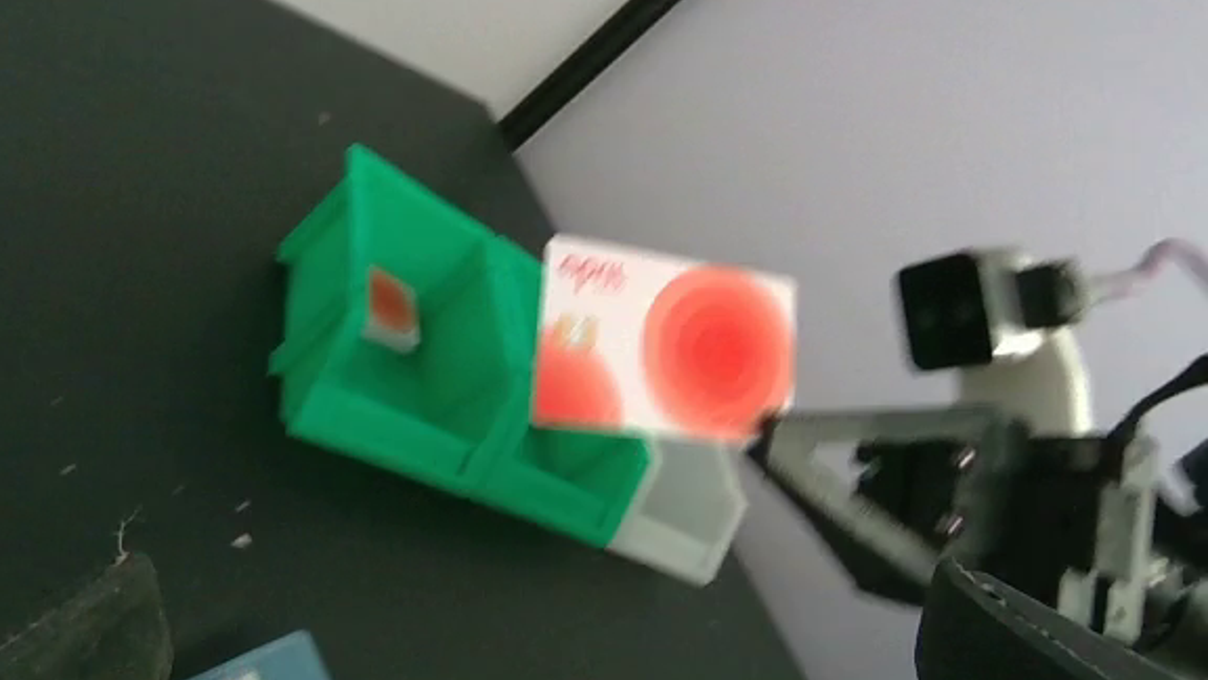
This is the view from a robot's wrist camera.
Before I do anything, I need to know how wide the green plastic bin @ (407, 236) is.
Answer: Approximately 14.3 centimetres.
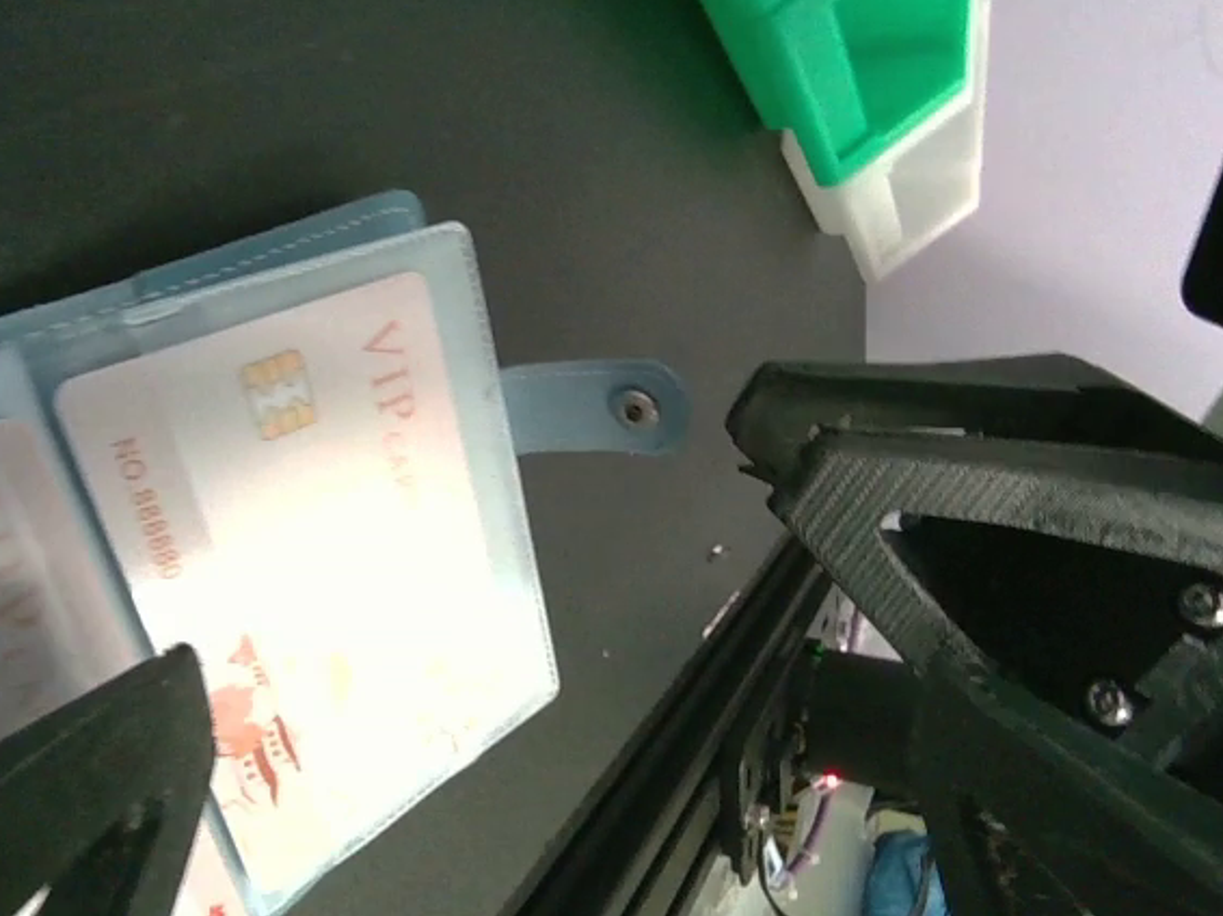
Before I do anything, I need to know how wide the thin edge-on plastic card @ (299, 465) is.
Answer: Approximately 6.2 centimetres.
